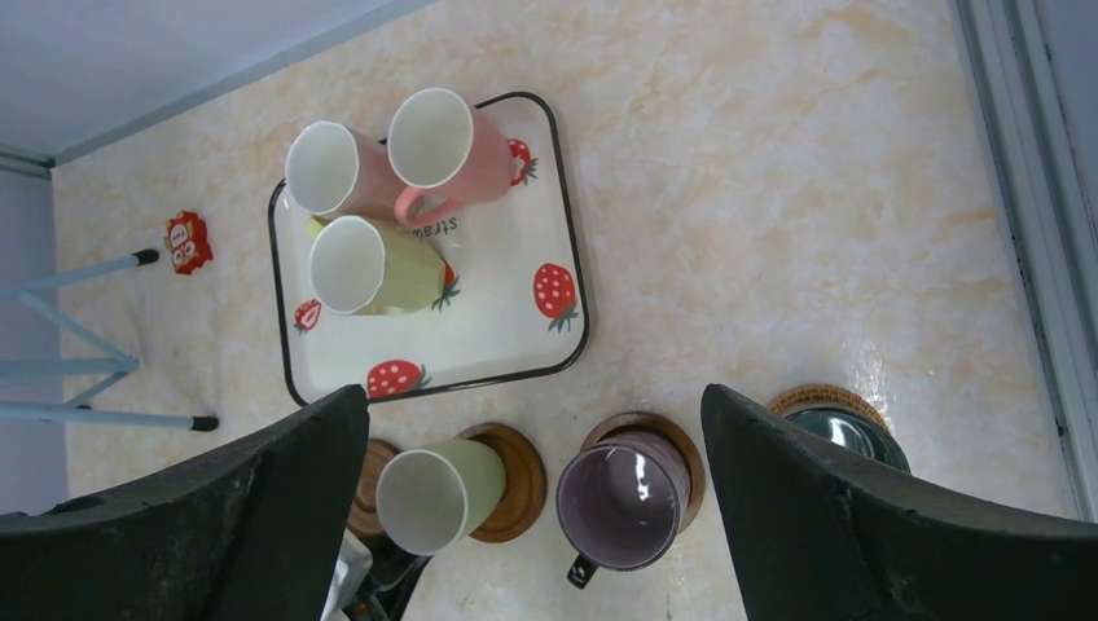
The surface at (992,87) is 0mm above the tabletop.
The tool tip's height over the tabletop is 347mm.
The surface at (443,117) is 90mm above the tabletop.
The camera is 485mm above the tabletop.
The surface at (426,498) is 82mm above the tabletop.
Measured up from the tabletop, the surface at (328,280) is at 111mm.
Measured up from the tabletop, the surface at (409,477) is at 96mm.
